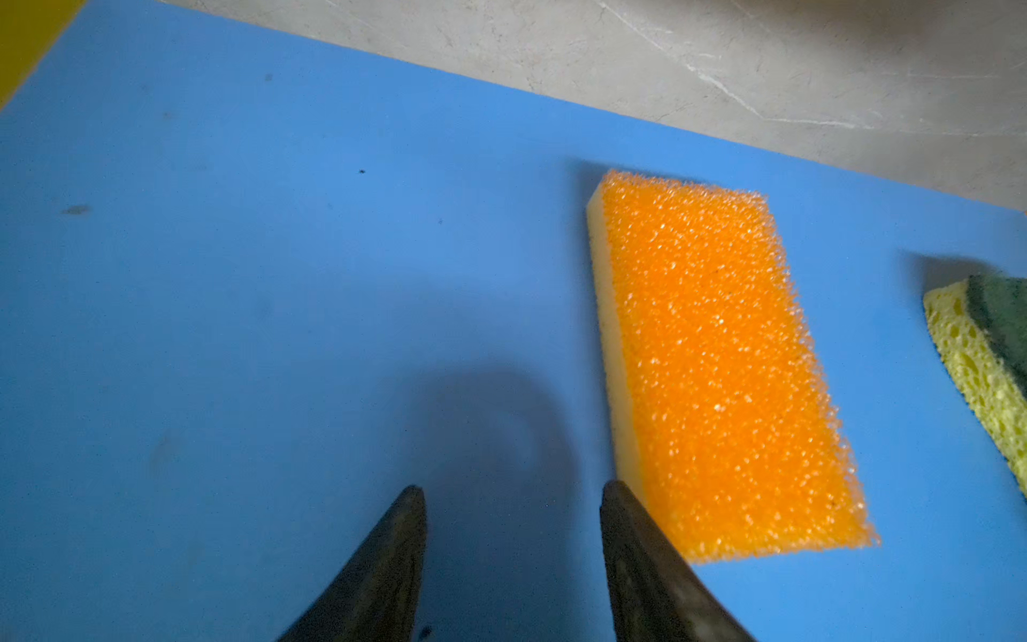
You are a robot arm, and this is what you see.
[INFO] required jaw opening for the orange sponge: 2.9 inches
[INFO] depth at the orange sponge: 4.4 inches
